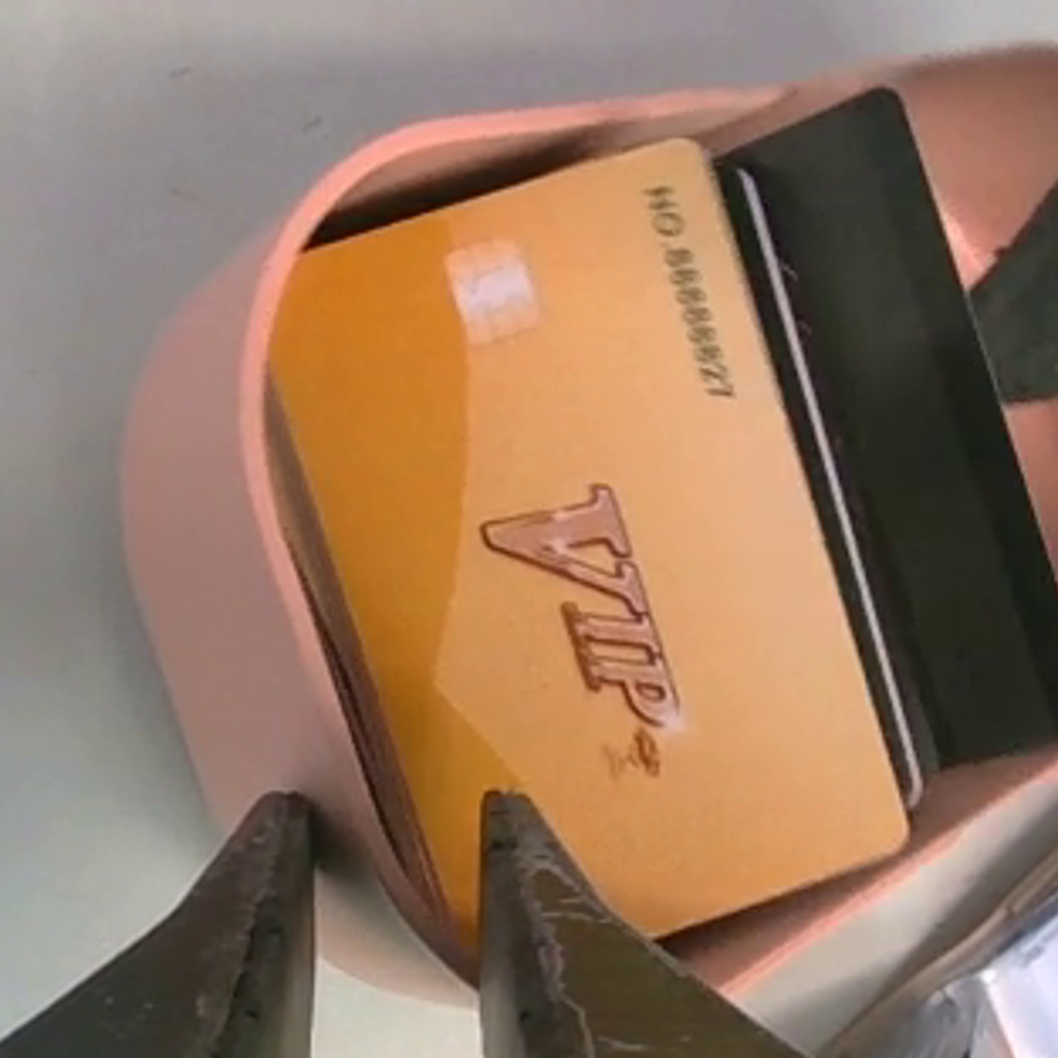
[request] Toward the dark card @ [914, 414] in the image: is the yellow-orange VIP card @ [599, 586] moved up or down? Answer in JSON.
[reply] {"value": "up"}
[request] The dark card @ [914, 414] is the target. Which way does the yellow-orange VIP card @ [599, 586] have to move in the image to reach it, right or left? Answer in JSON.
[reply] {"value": "right"}
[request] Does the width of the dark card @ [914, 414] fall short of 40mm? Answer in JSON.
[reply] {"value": true}
